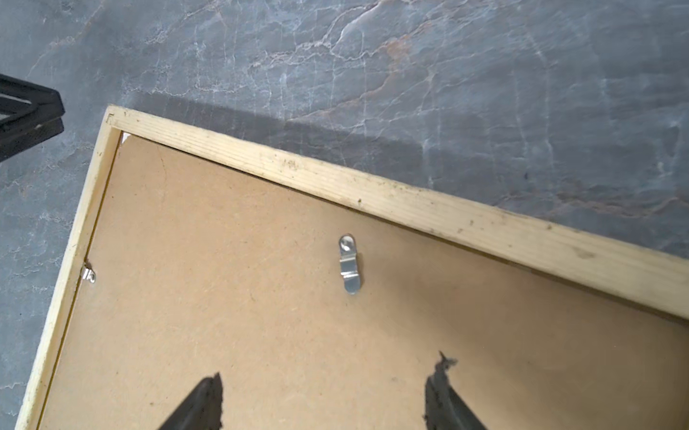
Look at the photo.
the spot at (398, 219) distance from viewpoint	12.7 cm
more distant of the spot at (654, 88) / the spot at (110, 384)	the spot at (110, 384)
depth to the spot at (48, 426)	22.0 cm
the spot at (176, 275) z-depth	18.4 cm
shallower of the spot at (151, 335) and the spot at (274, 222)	the spot at (274, 222)
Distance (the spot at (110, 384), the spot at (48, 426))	8.2 cm
